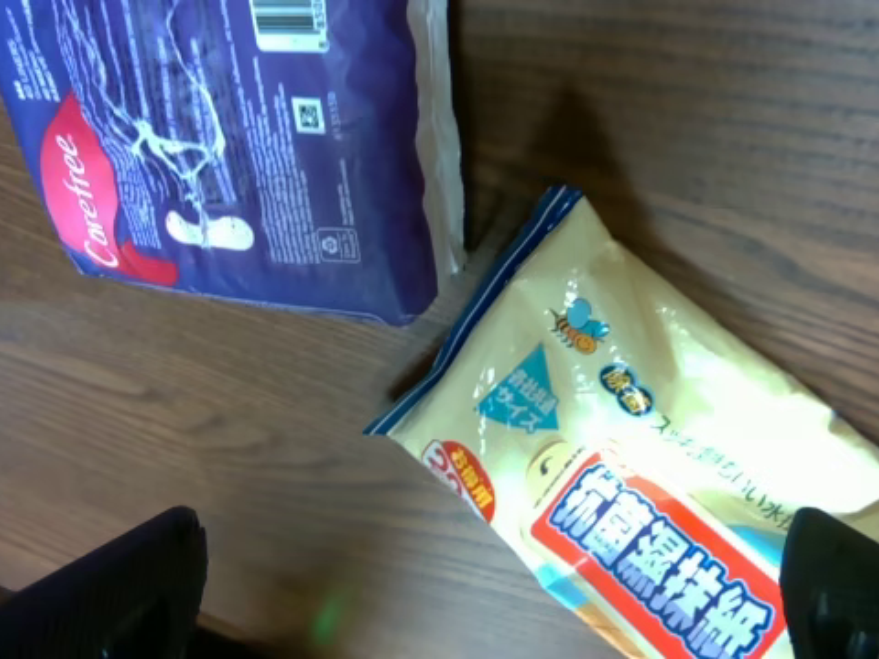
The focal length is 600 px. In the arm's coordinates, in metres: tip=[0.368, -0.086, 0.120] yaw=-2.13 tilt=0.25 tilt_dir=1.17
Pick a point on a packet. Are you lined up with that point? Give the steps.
Packet: at (237, 134)
Going straight down, the gripper lands at: (560, 292)
Error right in the image ≈ -0.080 m
Error up in the image ≈ 0.048 m
Image right, in the arm's axes = (cos(yaw), sin(yaw)) = (cos(-2.13), sin(-2.13)) = (-0.531, -0.848)
Image up, in the arm's axes = (-sin(yaw), cos(yaw)) = (0.848, -0.531)
Move = error right * image right + error up * image up = -0.080 * (-0.531, -0.848) + 0.048 * (0.848, -0.531) = (0.083, 0.042) m
Goal = tip + move = (0.368, -0.086) + (0.083, 0.042) = (0.451, -0.044) m
Length of the move = sqrt(0.083^2 + 0.042^2) = 0.093 m
Lined up (within 0.02 m)? 0.093 >= 0.02, so no
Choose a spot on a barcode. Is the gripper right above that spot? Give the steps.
Barcode: at (293, 26)
Going straight down, the gripper lands at: (560, 292)
Error right in the image ≈ -0.060 m
Error up in the image ≈ 0.072 m
Image right, in the arm's axes = (cos(yaw), sin(yaw)) = (cos(-2.13), sin(-2.13)) = (-0.531, -0.848)
Image up, in the arm's axes = (-sin(yaw), cos(yaw)) = (0.848, -0.531)
Move = error right * image right + error up * image up = -0.060 * (-0.531, -0.848) + 0.072 * (0.848, -0.531) = (0.093, 0.013) m
Goal = tip + move = (0.368, -0.086) + (0.093, 0.013) = (0.461, -0.073) m
Length of the move = sqrt(0.093^2 + 0.013^2) = 0.094 m
Lined up (within 0.02 m)? 0.094 >= 0.02, so no
